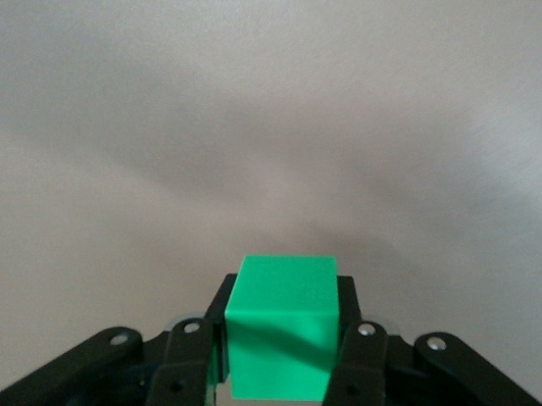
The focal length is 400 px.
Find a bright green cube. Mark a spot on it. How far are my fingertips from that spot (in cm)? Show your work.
Where the fingertips would meet: pixel (288, 315), depth ≈ 16.4 cm
Bright green cube: pixel (282, 338), depth ≈ 11.7 cm
Ahead = object depth - fingertip depth = 11.7 - 16.4 = -4.7 cm
Right of the fingertips ≈ 0.1 cm
Down from the fingertips ≈ -1.1 cm
Total distance = √(ahead² + right² + down²) = √((-4.7)² + 0.1² + (-1.1)²) = 4.8 cm
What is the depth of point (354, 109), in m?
0.222
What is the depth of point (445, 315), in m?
0.254
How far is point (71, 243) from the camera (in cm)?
25.1
